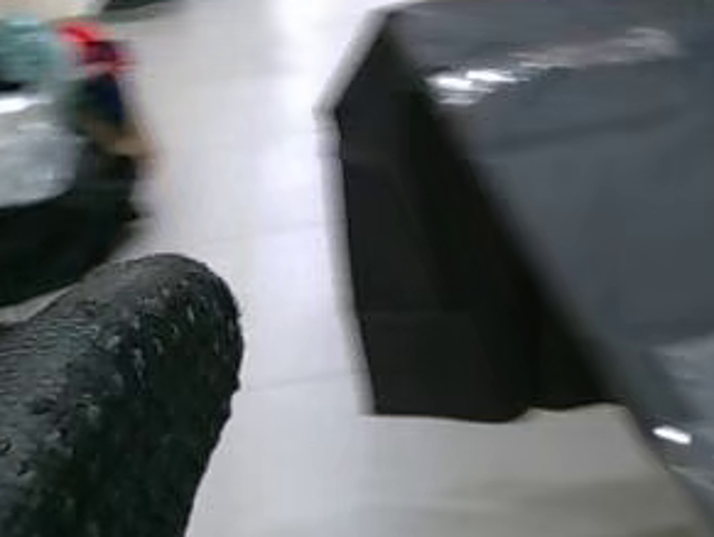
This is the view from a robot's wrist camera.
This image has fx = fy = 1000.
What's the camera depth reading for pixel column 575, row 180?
I'd say 535 millimetres.
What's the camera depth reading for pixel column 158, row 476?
I'd say 84 millimetres.
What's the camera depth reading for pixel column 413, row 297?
I'd say 965 millimetres.
